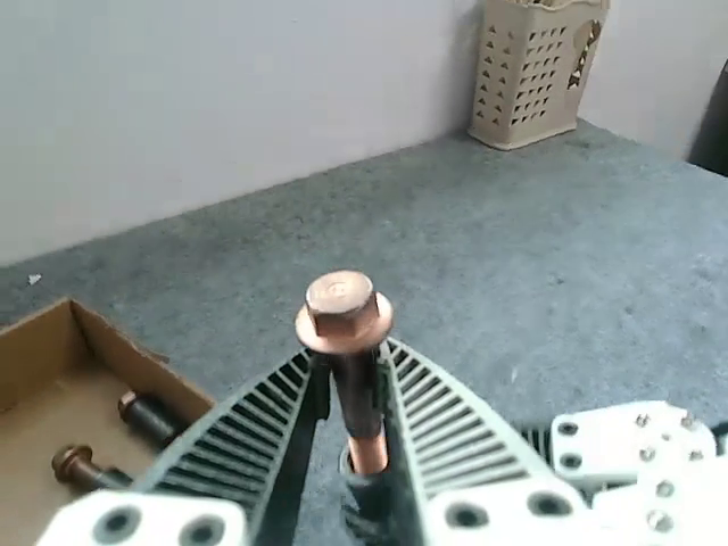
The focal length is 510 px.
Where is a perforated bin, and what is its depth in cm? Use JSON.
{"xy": [537, 63], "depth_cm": 56.0}
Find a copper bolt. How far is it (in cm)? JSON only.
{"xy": [344, 313], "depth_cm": 11.3}
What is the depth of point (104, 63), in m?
0.387
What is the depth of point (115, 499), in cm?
7.5
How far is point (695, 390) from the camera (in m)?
0.330
